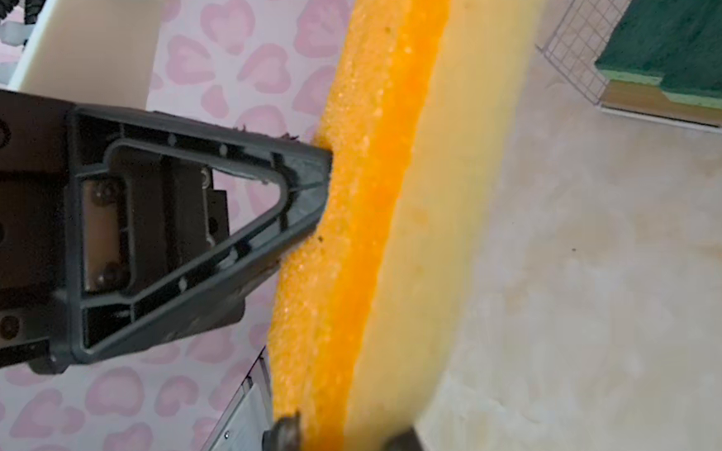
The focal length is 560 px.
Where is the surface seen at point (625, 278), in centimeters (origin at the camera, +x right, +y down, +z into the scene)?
(18.5, 3.2, 40.7)

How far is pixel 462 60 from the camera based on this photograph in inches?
3.11

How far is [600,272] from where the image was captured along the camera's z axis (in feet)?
1.398

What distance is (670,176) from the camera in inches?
16.16

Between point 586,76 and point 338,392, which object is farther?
point 586,76

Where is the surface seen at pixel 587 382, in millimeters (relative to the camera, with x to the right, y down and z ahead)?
(153, 95, 404)

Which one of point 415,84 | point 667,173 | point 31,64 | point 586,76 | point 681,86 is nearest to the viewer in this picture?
point 415,84

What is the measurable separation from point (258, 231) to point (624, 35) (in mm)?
418

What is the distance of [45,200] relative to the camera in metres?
0.151

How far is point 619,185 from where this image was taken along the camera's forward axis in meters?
0.440

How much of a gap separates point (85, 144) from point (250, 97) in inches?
21.11

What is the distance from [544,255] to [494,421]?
0.416ft

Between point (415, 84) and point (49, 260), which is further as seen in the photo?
point (49, 260)

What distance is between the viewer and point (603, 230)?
43.7 centimetres

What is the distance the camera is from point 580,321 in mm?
424

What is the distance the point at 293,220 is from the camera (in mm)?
137

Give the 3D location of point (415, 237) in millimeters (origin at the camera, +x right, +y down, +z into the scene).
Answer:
(8, 1, 83)

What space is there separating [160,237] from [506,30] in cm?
11.9

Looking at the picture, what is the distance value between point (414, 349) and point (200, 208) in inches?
4.23

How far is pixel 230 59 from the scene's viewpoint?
0.642 meters

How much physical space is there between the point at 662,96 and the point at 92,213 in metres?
0.417

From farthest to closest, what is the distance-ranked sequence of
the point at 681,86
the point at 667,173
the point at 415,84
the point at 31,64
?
the point at 667,173 → the point at 681,86 → the point at 31,64 → the point at 415,84

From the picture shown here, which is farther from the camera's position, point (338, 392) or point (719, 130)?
point (719, 130)
